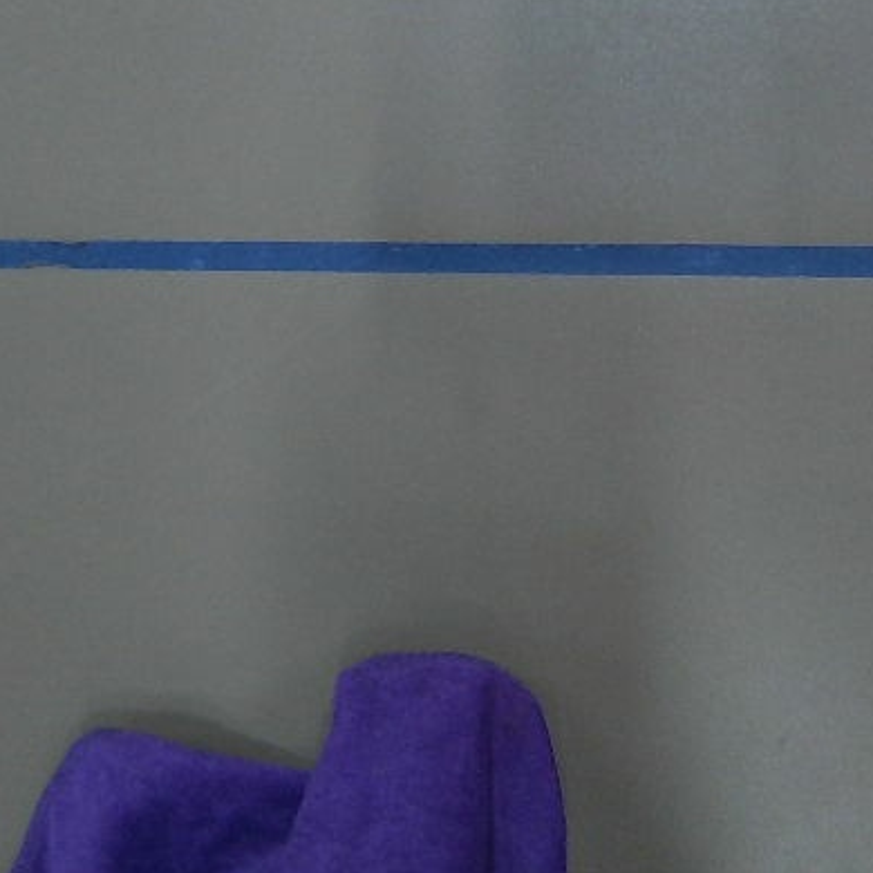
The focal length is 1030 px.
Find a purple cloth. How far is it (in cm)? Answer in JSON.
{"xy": [424, 811], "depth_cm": 28.3}
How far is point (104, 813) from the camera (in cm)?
32.1
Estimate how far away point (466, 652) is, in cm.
33.2
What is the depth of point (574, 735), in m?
0.328
